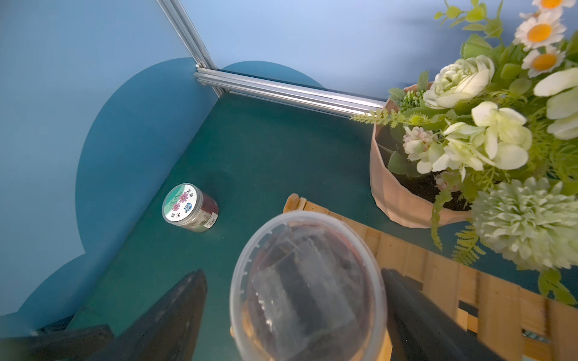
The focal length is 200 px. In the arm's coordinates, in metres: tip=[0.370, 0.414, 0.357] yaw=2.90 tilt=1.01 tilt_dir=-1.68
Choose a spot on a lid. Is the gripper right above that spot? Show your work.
Lid: at (308, 305)
Going straight down, the gripper lands at: (290, 284)
Error right in the picture: about 0.008 m
Error up in the picture: about -0.007 m
Picture right, in the arm's axes = (cos(yaw), sin(yaw)) = (cos(2.90), sin(2.90)) = (-0.971, 0.239)
Picture up, in the arm's axes = (-sin(yaw), cos(yaw)) = (-0.239, -0.971)
Move = error right * picture right + error up * picture up = 0.008 * (-0.971, 0.239) + (-0.007) * (-0.239, -0.971) = (-0.006, 0.009) m
New position = tip + move = (0.370, 0.414) + (-0.006, 0.009) = (0.364, 0.423) m
Length of the move = sqrt((-0.006)^2 + 0.009^2) = 0.011 m
Lined up (within 0.02 m)? 0.011 < 0.02, so yes
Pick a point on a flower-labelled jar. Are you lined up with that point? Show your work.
Flower-labelled jar: at (189, 211)
Going straight down, the gripper lands at: (290, 284)
Error right in the picture: about -0.260 m
Error up in the picture: about 0.134 m
Picture right, in the arm's axes = (cos(yaw), sin(yaw)) = (cos(2.90), sin(2.90)) = (-0.971, 0.239)
Picture up, in the arm's axes = (-sin(yaw), cos(yaw)) = (-0.239, -0.971)
Move = error right * picture right + error up * picture up = -0.260 * (-0.971, 0.239) + 0.134 * (-0.239, -0.971) = (0.220, -0.192) m
New position = tip + move = (0.370, 0.414) + (0.220, -0.192) = (0.590, 0.222) m
Length of the move = sqrt(0.220^2 + (-0.192)^2) = 0.292 m
Lined up (within 0.02 m)? 0.292 >= 0.02, so no
